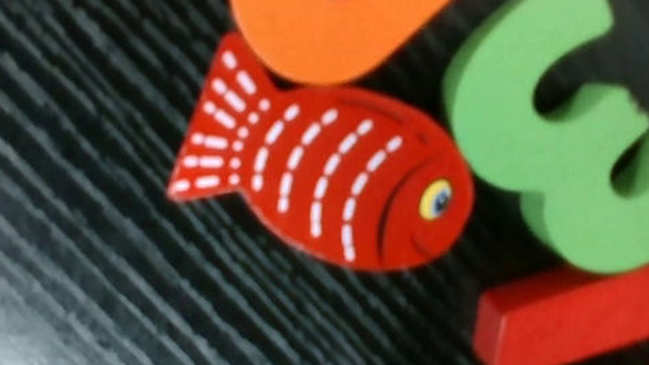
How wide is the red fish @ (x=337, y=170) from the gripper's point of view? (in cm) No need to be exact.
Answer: About 2 centimeters
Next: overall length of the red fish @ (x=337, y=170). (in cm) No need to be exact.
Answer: About 4 centimeters
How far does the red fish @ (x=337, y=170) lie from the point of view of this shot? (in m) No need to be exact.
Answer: About 0.11 meters
